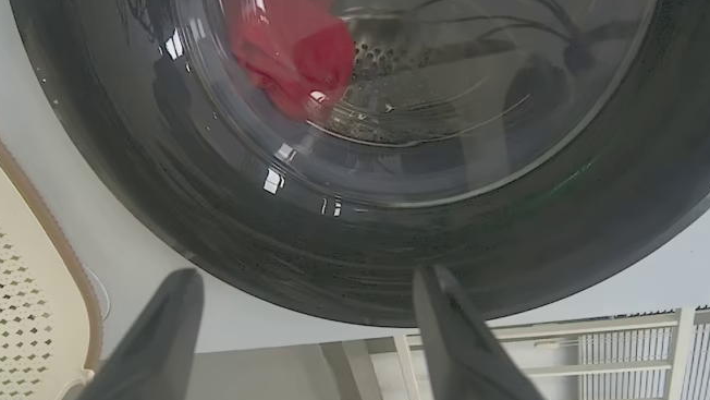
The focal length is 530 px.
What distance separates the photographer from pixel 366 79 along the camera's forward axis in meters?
0.481

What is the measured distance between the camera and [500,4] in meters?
0.413

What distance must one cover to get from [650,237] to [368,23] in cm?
27.3

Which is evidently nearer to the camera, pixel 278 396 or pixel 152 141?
pixel 152 141

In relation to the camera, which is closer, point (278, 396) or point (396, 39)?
point (396, 39)

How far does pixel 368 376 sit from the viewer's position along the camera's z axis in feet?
6.077

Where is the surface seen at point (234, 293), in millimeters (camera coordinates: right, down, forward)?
(-115, 92, 498)

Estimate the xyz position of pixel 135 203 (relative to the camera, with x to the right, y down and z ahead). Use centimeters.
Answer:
(-17.1, 0.4, 40.2)

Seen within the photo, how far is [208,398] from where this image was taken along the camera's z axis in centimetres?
93.6

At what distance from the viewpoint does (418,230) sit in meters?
0.418

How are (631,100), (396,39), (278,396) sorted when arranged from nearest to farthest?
(631,100) < (396,39) < (278,396)

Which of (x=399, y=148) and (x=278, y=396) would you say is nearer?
(x=399, y=148)

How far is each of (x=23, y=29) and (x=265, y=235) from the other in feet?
0.728

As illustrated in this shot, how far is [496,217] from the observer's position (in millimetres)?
409

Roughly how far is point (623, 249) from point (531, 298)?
0.073 metres

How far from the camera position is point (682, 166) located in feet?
1.203

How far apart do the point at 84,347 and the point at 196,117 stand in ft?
0.839

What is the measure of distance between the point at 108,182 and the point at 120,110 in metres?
0.064

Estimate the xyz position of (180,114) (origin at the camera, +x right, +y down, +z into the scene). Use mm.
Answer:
(-125, -60, 376)

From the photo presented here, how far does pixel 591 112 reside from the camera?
1.240 feet

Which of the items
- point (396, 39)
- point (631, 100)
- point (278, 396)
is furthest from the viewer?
point (278, 396)

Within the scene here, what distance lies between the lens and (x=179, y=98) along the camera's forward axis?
374mm

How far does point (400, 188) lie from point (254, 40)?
0.578 ft
